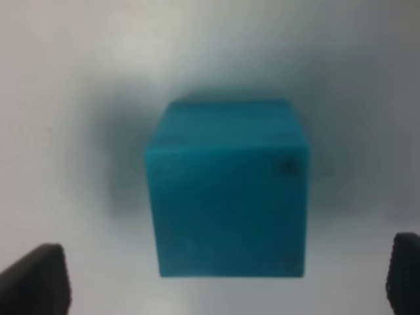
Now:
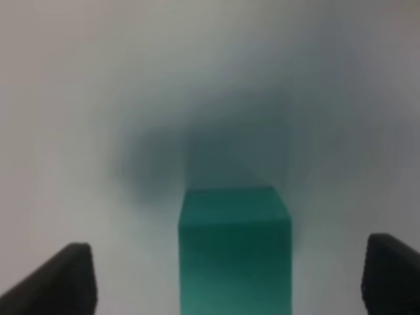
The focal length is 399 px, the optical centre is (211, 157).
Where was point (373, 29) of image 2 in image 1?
out of view
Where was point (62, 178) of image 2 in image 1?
out of view
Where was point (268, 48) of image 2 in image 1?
out of view
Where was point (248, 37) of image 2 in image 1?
out of view
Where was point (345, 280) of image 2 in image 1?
out of view
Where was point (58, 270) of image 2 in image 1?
on the gripper
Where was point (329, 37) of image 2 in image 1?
out of view
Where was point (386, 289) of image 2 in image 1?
on the gripper
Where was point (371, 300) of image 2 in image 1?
on the gripper
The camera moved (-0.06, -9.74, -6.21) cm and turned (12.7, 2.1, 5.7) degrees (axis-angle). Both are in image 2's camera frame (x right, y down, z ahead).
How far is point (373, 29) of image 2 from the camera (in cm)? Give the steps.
Same point in image 1: out of view, so can't triangulate
Estimated depth ≈ 15.9 cm
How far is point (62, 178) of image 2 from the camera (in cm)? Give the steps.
Same point in image 1: out of view, so can't triangulate
Estimated depth ≈ 16.5 cm
